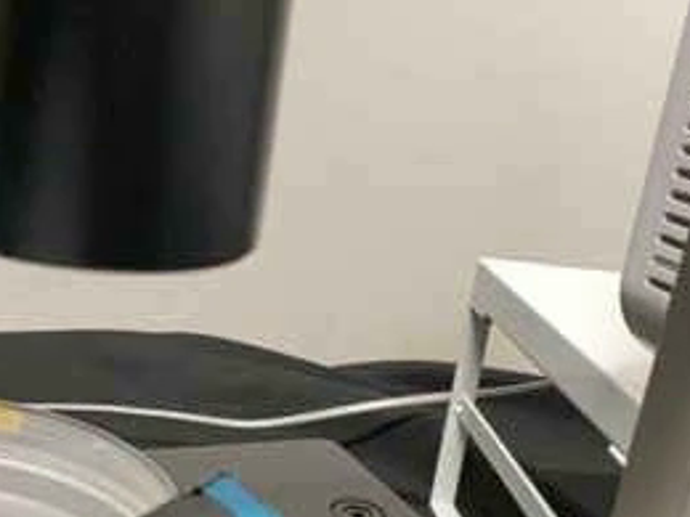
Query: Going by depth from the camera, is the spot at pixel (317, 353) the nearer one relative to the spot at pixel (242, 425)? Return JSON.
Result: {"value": false}
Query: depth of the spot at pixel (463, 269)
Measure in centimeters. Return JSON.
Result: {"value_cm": 87.2}
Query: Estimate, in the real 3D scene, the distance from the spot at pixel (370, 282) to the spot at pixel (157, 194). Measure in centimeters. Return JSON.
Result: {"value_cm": 73.3}
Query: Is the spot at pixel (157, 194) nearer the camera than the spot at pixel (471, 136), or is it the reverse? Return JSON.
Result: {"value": "spot at pixel (157, 194)"}
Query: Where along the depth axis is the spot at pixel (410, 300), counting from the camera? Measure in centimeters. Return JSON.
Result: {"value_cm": 87.0}
